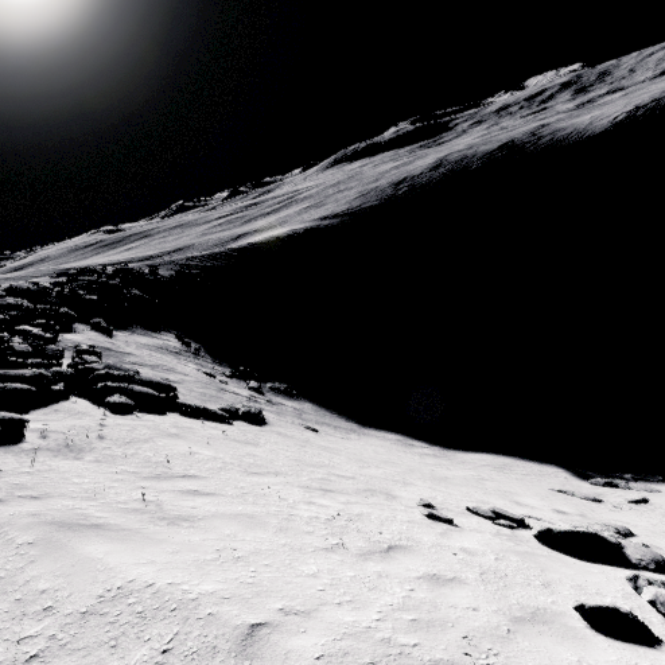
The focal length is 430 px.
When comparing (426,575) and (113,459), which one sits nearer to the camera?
(426,575)

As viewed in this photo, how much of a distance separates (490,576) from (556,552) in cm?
323

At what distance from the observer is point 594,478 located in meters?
19.6

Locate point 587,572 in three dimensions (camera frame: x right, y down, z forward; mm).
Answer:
(4374, 4094, 7595)

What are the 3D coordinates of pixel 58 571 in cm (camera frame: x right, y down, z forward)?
(-271, 235, 443)

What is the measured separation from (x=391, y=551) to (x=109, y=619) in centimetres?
403

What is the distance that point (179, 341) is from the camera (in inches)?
1002

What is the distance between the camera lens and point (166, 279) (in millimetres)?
35993

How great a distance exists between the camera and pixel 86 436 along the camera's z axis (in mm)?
9606

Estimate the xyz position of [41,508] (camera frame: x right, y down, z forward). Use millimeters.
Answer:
(-3756, 2246, 5732)

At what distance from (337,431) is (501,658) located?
52.6 feet

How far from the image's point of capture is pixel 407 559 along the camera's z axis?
645 cm

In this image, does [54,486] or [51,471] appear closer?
[54,486]

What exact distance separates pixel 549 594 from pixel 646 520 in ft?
39.1

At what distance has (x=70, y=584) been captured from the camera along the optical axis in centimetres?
426

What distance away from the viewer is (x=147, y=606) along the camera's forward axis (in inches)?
158

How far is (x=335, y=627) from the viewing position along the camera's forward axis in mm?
4045

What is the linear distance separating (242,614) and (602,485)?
19.9m

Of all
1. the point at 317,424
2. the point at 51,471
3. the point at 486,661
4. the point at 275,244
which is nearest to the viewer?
the point at 486,661

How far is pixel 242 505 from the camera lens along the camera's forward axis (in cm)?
747

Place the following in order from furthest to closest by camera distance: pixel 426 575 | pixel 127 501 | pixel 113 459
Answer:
pixel 113 459, pixel 127 501, pixel 426 575

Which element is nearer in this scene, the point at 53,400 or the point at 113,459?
the point at 113,459

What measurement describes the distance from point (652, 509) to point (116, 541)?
747 inches
